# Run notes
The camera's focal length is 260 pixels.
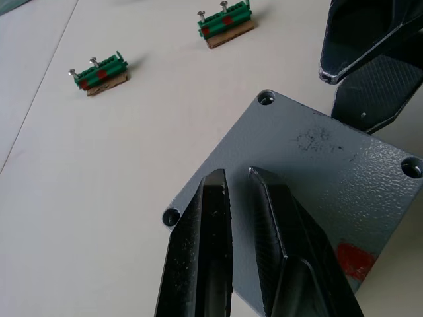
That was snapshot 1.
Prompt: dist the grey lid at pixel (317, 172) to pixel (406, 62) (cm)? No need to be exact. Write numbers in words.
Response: six centimetres

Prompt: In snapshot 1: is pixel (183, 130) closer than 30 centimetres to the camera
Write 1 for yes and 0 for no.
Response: 1

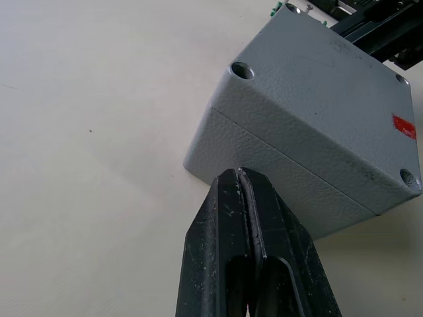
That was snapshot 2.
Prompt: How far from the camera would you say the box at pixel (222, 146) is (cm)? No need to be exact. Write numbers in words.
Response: nine centimetres

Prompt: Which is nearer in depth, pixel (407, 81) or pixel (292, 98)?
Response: pixel (292, 98)

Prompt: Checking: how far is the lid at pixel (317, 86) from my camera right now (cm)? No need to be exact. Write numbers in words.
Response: nine centimetres

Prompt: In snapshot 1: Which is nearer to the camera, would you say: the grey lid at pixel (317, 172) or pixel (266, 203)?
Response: pixel (266, 203)

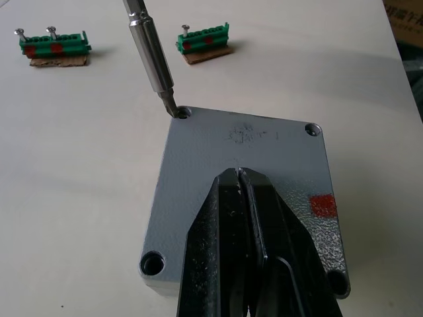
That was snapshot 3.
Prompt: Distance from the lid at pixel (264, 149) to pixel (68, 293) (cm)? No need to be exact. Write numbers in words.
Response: twelve centimetres

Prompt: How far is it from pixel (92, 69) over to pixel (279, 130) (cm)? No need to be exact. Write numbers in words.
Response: seventeen centimetres

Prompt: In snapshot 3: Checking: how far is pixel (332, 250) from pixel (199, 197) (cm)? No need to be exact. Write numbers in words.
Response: five centimetres

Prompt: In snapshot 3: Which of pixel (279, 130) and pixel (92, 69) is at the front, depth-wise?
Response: pixel (279, 130)

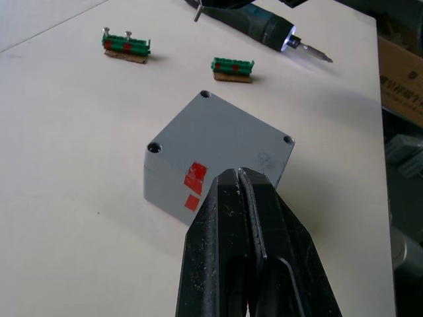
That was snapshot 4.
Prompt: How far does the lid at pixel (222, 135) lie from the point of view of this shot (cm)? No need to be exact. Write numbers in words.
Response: seventeen centimetres

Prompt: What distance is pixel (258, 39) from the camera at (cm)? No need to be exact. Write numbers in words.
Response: thirty-seven centimetres

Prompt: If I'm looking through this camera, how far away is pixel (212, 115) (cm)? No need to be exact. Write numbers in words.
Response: eighteen centimetres

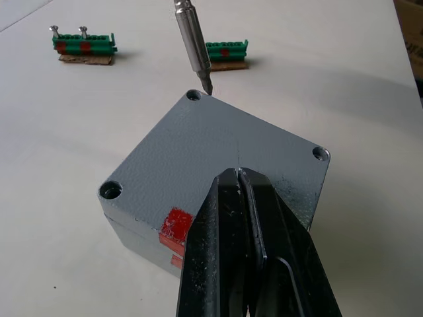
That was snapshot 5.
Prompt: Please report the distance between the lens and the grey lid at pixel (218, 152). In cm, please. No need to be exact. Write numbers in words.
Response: eleven centimetres

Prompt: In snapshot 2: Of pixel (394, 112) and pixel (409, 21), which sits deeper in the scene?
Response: pixel (409, 21)

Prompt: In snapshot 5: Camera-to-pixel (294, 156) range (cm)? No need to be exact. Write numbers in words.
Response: twelve centimetres

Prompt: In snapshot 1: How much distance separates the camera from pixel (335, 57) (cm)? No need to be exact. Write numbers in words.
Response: nine centimetres

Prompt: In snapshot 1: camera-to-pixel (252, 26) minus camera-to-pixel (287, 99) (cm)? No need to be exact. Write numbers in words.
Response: eleven centimetres

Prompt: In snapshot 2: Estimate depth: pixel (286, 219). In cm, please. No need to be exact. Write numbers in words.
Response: seven centimetres

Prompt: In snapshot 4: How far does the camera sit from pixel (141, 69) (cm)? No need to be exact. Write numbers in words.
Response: twenty-eight centimetres

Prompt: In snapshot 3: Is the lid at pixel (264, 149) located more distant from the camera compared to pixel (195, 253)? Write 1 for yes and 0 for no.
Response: 1

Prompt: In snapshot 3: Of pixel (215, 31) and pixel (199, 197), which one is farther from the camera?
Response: pixel (215, 31)

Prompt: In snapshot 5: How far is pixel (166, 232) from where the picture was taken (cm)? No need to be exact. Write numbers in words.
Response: nine centimetres

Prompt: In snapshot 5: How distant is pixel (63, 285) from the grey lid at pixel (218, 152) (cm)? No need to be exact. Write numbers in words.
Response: ten centimetres

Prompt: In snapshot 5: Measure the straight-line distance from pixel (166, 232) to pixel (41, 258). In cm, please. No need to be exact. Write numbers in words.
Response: nine centimetres

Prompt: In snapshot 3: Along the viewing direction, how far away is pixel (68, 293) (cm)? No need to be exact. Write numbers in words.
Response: thirteen centimetres

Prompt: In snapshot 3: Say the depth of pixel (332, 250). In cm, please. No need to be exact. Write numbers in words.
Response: nine centimetres

